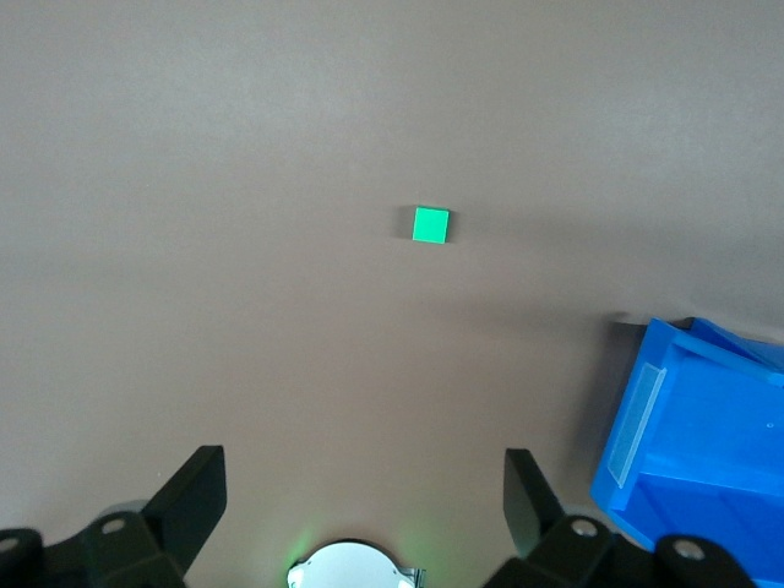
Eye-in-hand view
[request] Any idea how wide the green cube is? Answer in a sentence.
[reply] The width across the green cube works out to 3.8 centimeters.
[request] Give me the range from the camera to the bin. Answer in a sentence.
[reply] The camera's distance to the bin comes out to 53.9 centimeters.
